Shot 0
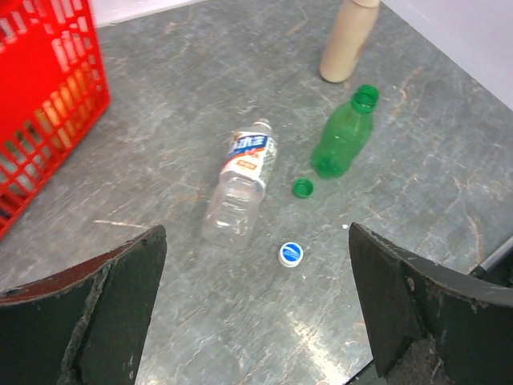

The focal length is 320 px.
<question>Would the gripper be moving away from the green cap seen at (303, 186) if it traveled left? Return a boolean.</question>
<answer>true</answer>
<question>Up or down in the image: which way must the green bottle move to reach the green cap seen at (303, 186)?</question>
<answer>down</answer>
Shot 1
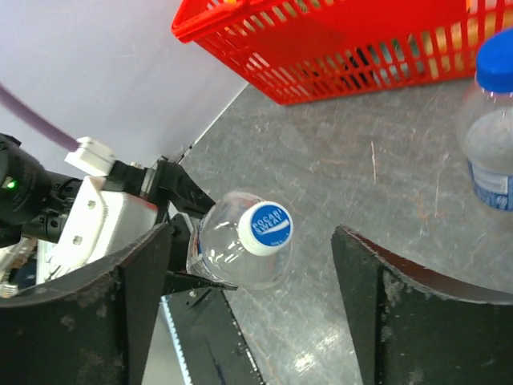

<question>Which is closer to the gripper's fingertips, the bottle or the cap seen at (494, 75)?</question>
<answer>the bottle</answer>
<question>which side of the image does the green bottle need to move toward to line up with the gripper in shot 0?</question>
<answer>left</answer>
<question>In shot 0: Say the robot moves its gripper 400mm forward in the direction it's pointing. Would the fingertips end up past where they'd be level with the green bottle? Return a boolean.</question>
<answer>true</answer>
